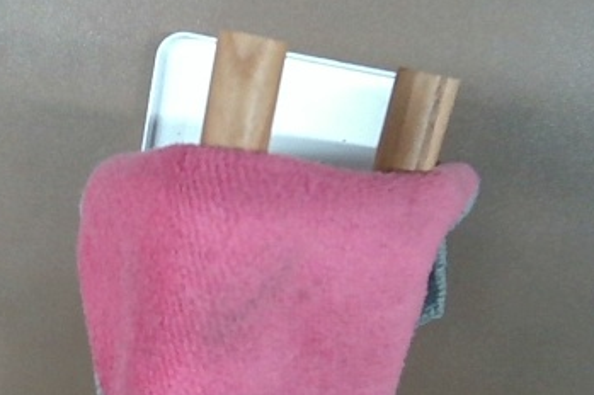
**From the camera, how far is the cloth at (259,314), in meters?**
Close to 0.146 meters.

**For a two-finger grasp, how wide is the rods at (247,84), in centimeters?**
1.4 centimeters wide.

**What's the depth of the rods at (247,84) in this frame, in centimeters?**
The camera is 13.3 centimeters from the rods at (247,84).

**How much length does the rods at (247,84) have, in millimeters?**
About 23 millimeters, I think.

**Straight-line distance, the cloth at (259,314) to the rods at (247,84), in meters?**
It comes to 0.049 meters.

